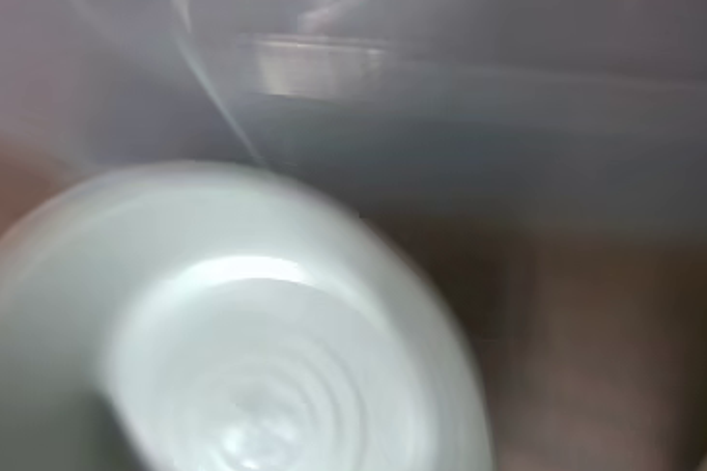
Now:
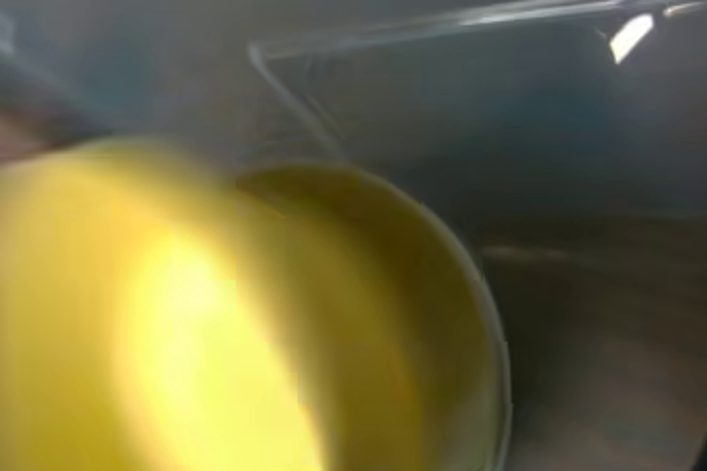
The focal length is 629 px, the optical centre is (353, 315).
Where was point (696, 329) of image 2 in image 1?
[617, 354]
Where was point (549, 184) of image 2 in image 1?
[472, 185]
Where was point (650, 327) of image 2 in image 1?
[573, 351]
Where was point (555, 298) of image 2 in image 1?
[477, 315]
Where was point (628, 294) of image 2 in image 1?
[553, 315]
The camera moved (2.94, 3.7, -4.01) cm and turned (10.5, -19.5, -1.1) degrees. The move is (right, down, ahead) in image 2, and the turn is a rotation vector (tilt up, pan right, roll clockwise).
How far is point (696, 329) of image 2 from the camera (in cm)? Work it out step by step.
Match in image 1: (617, 354)
Lens distortion: small
Without the rotation = (617, 354) rotated by (-10.5, 19.5, 1.1) degrees = (939, 508)
Parallax in x = 939 - 696 = 243 px
Pixels from centre = 939 - 353 = 586 px
Depth = (focal length * move right - pixels from centre * move ahead) / parallax = (629 * 2.94 - 586 * (-4.01)) / 243 = (1849.26 - (-2349.86)) / 243 = 4199.12 / 243 = 17.3 cm
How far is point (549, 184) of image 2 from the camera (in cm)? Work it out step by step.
Match in image 1: (472, 185)
Lens distortion: small
Without the rotation = (472, 185) rotated by (-10.5, 19.5, 1.1) degrees = (716, 299)
Parallax in x = 716 - 549 = 167 px
Pixels from centre = 716 - 353 = 363 px
Depth = (focal length * move right - pixels from centre * move ahead) / parallax = (629 * 2.94 - 363 * (-4.01)) / 167 = (1849.26 - (-1455.63)) / 167 = 3304.89 / 167 = 19.8 cm
